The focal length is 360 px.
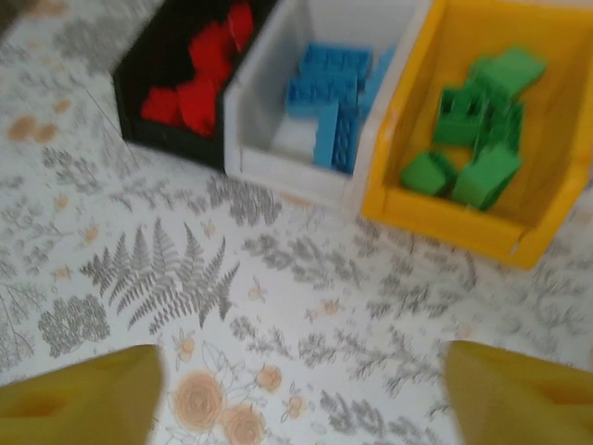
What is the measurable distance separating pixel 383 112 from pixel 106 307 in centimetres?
28.3

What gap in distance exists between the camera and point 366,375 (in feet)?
0.85

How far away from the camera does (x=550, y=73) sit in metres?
0.28

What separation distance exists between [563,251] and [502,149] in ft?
0.32

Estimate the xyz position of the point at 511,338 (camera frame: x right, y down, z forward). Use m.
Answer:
(0.147, 0.081, 0.248)

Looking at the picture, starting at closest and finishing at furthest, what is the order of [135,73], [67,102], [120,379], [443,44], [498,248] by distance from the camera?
[120,379]
[498,248]
[443,44]
[135,73]
[67,102]

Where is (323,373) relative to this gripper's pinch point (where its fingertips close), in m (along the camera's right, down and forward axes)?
(0.017, 0.075, 0.171)

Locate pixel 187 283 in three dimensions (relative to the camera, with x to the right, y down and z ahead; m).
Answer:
(-0.096, 0.053, 0.312)

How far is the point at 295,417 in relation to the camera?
257mm

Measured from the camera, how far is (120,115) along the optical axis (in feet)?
1.09

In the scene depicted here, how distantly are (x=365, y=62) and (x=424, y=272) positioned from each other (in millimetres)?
195

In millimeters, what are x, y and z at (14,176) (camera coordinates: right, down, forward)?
(-320, -51, 402)

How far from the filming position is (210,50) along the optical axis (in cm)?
35.1

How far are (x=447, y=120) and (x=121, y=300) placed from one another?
31.1cm

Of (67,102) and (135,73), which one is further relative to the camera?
(67,102)

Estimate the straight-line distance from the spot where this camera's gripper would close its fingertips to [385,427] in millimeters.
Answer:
192

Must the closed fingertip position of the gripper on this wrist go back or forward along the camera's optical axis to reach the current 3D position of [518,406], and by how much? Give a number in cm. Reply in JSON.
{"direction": "back", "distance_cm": 2.8}

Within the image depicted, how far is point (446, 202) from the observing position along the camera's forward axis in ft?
0.93

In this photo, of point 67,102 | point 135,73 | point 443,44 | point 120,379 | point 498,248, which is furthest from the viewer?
point 67,102

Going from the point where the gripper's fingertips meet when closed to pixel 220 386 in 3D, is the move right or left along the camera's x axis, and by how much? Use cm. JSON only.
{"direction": "left", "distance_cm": 6.1}

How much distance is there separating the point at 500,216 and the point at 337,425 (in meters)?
0.20

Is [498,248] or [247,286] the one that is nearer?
[498,248]

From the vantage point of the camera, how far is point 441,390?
245 millimetres

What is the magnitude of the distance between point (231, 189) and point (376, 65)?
0.595 ft

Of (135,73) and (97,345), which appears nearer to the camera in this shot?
(97,345)

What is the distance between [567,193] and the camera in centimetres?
20.6

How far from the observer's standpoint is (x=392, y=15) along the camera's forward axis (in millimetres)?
294
